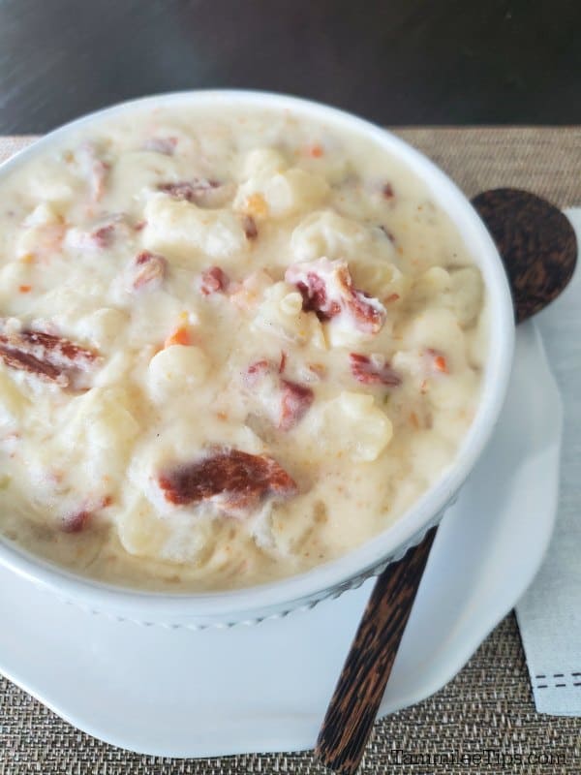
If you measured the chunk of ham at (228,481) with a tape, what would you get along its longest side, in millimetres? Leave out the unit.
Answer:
31
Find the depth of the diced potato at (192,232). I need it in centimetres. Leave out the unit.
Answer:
28.3
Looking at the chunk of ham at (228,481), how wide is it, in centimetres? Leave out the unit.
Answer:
1.5
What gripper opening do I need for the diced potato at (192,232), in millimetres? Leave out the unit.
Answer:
15
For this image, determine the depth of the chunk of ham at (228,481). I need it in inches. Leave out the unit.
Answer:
9.8
